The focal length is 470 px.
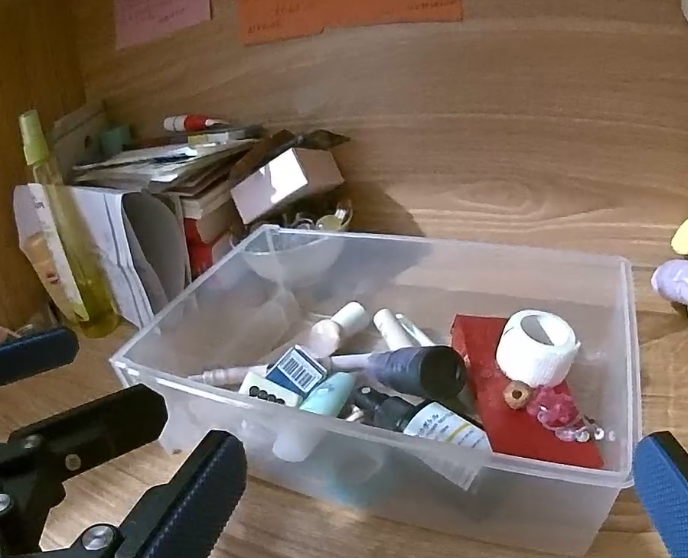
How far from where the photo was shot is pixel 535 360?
0.216 metres

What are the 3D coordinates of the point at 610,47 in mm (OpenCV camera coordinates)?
(188, -179, 282)

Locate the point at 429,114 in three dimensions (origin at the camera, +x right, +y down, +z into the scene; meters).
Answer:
(0.067, -0.138, 0.373)

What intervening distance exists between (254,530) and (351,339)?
155 mm

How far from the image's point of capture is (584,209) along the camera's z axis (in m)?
0.355

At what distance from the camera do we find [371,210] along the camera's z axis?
43.9 cm

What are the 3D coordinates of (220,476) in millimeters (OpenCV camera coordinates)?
(-27, 40, 91)

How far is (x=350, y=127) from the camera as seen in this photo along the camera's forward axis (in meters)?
0.408

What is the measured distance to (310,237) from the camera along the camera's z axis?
337 mm

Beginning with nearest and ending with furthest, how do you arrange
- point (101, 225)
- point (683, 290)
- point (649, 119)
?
point (683, 290), point (649, 119), point (101, 225)

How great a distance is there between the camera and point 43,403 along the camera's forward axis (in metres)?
0.343

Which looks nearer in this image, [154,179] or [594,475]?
[594,475]

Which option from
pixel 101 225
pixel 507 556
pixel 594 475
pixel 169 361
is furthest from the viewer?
pixel 101 225

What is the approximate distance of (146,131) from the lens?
1.648 ft

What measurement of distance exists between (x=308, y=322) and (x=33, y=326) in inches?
13.65

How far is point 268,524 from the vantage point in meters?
0.223

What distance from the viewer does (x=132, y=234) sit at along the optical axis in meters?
0.351

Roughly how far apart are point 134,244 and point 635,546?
0.389 meters

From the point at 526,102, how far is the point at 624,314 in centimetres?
20.5

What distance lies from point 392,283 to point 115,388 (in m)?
0.237

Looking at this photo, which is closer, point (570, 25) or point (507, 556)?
point (507, 556)

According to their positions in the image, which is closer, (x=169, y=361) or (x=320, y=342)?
(x=169, y=361)
